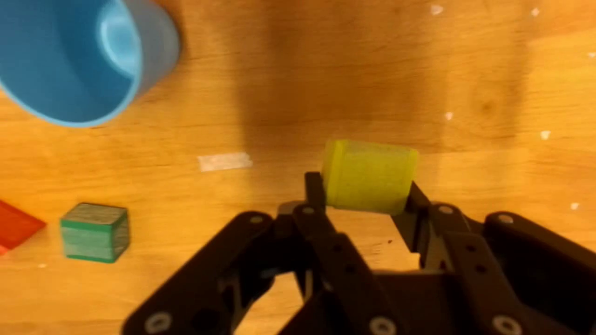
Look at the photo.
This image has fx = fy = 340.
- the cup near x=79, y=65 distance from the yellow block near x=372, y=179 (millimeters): 211
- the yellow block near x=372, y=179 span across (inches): 1.5
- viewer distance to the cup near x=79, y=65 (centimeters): 22.9
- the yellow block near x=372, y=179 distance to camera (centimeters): 14.3
